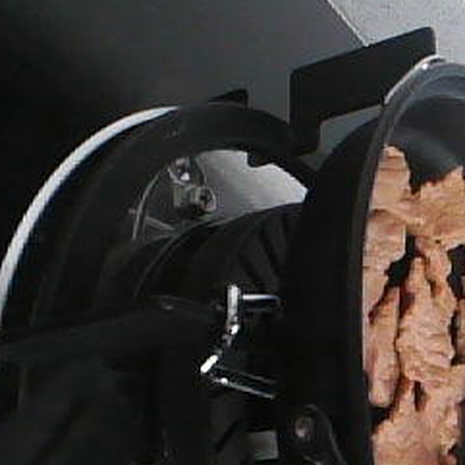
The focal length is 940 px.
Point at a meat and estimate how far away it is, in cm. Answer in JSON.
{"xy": [382, 369], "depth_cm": 20.7}
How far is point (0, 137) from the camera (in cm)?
22.0
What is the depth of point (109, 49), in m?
0.257
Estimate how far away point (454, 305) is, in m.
0.245
